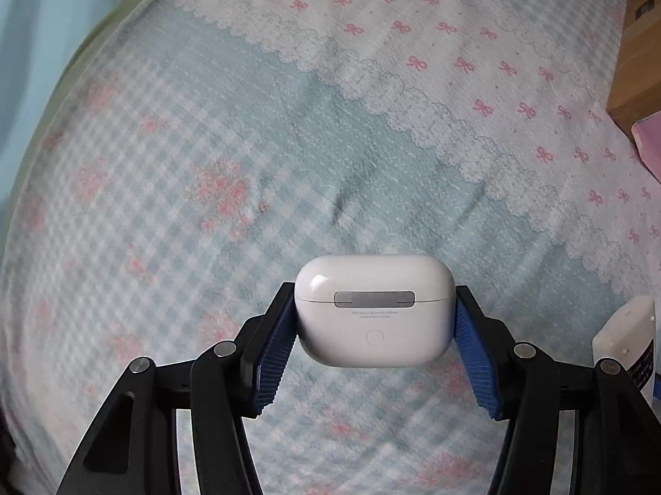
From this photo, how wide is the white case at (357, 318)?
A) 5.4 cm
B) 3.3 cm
A

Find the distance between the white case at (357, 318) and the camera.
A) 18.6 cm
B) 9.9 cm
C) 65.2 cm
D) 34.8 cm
B

